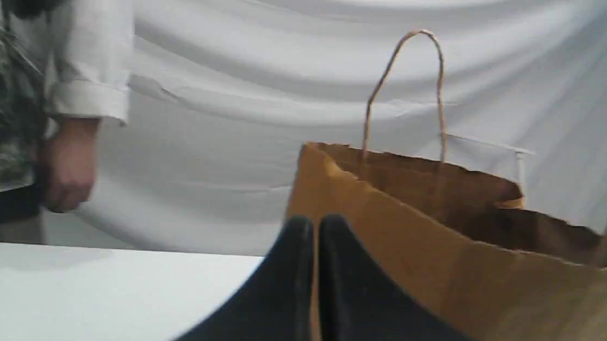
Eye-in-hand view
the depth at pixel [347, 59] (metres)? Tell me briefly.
The photo places pixel [347, 59] at a depth of 1.23 metres.

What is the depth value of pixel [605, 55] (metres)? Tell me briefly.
Judging by eye, pixel [605, 55] is 1.53 metres from the camera.

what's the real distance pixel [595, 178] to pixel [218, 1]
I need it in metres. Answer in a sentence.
In the real scene, pixel [595, 178] and pixel [218, 1] are separated by 1.41 metres, point to point.

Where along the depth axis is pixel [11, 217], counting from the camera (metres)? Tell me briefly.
The z-distance from the camera to pixel [11, 217] is 0.68 metres.

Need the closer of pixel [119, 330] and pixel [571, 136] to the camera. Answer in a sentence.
From the camera's viewpoint, the closer of pixel [119, 330] and pixel [571, 136] is pixel [119, 330].

